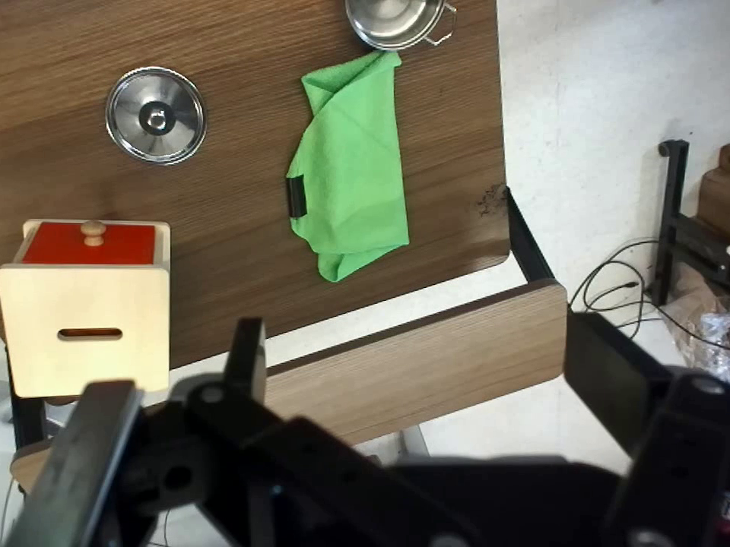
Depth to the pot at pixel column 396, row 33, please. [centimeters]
I'd estimate 56.4cm.
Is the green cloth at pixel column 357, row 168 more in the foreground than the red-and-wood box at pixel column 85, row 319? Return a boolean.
false
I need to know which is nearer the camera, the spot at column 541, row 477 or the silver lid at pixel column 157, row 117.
That's the spot at column 541, row 477.
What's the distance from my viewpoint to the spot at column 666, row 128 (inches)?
It's roughly 59.6in from the lens.
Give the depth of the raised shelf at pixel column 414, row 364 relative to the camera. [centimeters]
That's 61.6cm.
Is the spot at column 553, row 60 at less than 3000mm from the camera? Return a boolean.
true
